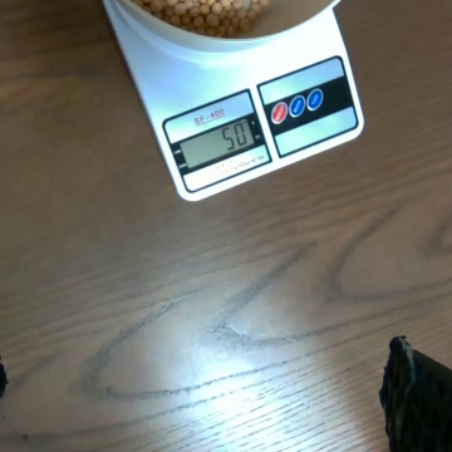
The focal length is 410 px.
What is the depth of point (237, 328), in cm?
32.3
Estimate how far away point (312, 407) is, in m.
0.336
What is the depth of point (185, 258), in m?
0.314
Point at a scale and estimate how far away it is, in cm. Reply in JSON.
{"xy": [252, 106], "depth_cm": 29.1}
